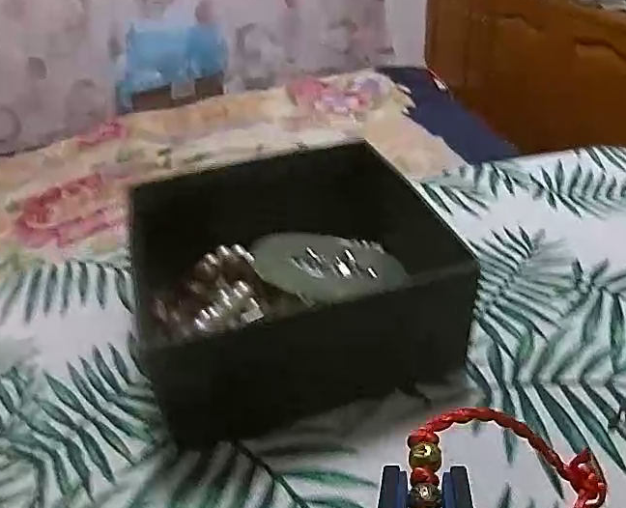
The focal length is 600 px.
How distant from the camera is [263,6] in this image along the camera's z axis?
77.74 inches

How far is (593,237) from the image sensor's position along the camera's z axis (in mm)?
331

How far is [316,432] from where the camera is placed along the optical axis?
0.226 meters

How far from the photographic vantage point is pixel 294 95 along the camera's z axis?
143.1 centimetres

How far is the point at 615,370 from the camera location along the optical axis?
239mm

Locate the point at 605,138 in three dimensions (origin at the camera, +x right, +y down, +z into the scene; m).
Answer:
(0.782, -0.339, 1.471)

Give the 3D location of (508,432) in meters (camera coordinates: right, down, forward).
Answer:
(0.076, 0.069, 0.216)

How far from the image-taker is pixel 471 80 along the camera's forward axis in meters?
2.031

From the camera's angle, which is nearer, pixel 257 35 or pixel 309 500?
pixel 309 500

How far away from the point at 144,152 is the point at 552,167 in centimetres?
98.1

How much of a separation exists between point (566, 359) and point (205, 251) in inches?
7.44

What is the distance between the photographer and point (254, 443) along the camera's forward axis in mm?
223

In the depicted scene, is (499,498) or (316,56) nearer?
(499,498)

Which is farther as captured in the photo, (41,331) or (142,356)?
(41,331)

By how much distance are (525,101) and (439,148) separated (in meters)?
0.801

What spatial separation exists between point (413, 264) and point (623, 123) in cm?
139.5

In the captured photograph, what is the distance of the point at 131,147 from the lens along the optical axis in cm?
125.2

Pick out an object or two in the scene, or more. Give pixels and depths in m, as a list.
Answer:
- palm-leaf cloth (40, 501): 0.204 m
